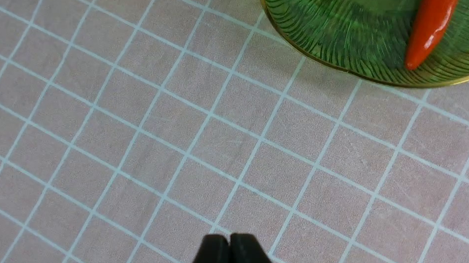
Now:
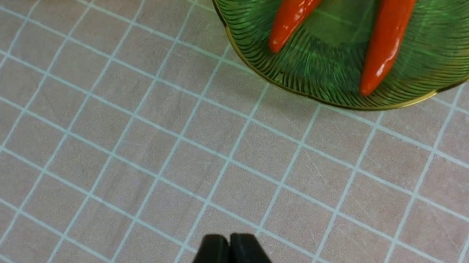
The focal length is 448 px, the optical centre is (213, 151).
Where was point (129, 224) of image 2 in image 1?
[157, 201]
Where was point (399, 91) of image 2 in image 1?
[449, 65]
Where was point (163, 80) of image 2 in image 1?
[192, 52]
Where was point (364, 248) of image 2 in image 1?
[403, 233]
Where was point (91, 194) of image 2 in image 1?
[119, 170]
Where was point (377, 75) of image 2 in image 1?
[425, 47]
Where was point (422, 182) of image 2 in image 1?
out of view
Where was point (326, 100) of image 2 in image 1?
[367, 75]
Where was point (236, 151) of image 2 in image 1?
[269, 129]
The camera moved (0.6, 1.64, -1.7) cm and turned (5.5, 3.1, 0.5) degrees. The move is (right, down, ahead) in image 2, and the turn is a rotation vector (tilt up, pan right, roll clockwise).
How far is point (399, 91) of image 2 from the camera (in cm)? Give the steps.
Match in image 1: (449, 65)
Lens distortion: small
Corrected for the turn = (449, 65) rotated by (-5.5, -3.1, -0.5) degrees = (415, 109)
Parallax in y = 109 - 91 = 18 px
Pixels from centre = 109 - 151 = -42 px
Depth = (focal length × move down - pixels from centre × move ahead) / parallax = (448 × 1.64 - (-42) × (-1.7)) / 18 = (734.72 - 71.4) / 18 = 663.32 / 18 = 36.9 cm
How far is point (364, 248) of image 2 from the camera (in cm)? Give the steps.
Match in image 1: (403, 233)
Lens distortion: small
Corrected for the turn = (403, 233) rotated by (-5.5, -3.1, -0.5) degrees = (380, 275)
Parallax in y = 275 - 248 = 27 px
Pixels from centre = 275 - 151 = 124 px
Depth = (focal length × move down - pixels from centre × move ahead) / parallax = (448 × 1.64 - 124 × (-1.7)) / 27 = (734.72 - (-210.8)) / 27 = 945.52 / 27 = 35.0 cm
